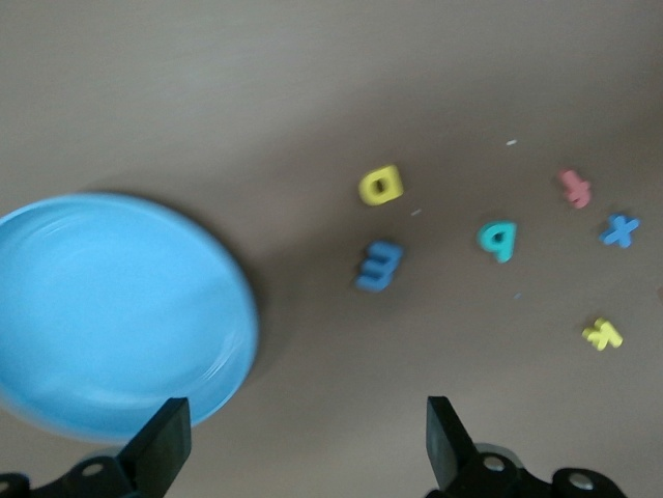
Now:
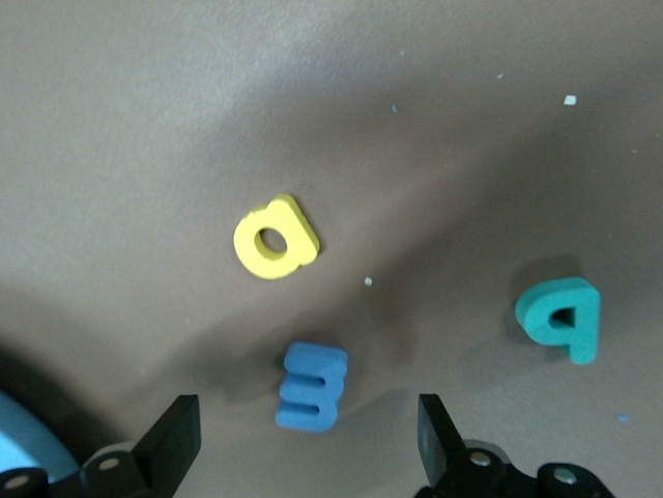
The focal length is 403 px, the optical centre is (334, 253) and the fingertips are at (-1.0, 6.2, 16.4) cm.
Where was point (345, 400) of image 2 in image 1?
[396, 272]
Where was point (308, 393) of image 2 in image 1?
[376, 268]
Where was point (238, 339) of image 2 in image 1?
[346, 236]
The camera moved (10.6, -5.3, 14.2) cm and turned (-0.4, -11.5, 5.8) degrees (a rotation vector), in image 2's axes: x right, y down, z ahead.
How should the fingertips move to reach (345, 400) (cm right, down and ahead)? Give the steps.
Match in image 1: (396, 272)
Lens distortion: small
Corrected for the turn = (396, 272) rotated by (0.4, 11.5, -5.8) degrees = (484, 259)
Parallax in y = 259 - 400 = -141 px
Pixels from centre = 259 - 253 = 6 px
Depth = (focal length * move down - pixels from centre * move ahead) / parallax = (403 * (-5.3) - 6 * 14.2) / (-141) = (-2135.9 - 85.2) / (-141) = -2221.1 / (-141) = 15.8 cm
Right of the camera = (x - centre x) * depth / focal length = (345 - 334) * 15.8 / 403 = 0.4 cm
Down from the camera = (y - centre y) * depth / focal length = (400 - 253) * 15.8 / 403 = 5.8 cm
From the fingertips = (right, down, depth) - fingertips = (0.4, 5.8, 15.8) - (-1.0, 6.2, 16.4) = (1.4, -0.4, -0.6) cm
Between the fingers? yes
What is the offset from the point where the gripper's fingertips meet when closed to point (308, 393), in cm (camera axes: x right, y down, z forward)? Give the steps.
Match in image 1: (376, 268)
Lens distortion: small
Corrected for the turn = (376, 268) rotated by (0.4, 11.5, -5.8) degrees = (462, 257)
Parallax in x = 462 - 308 = 154 px
Pixels from centre = 462 - 334 = 128 px
Depth = (focal length * move right - pixels from centre * move ahead) / parallax = (403 * 10.6 - 128 * 14.2) / 154 = (4271.8 - 1817.6) / 154 = 2454.2 / 154 = 15.9 cm
Right of the camera = (x - centre x) * depth / focal length = (308 - 334) * 15.9 / 403 = -1.0 cm
Down from the camera = (y - centre y) * depth / focal length = (393 - 253) * 15.9 / 403 = 5.5 cm
From the fingertips = (right, down, depth) - fingertips = (-1.0, 5.5, 15.9) - (-1.0, 6.2, 16.4) = (0.0, -0.7, -0.5) cm
Between the fingers? yes
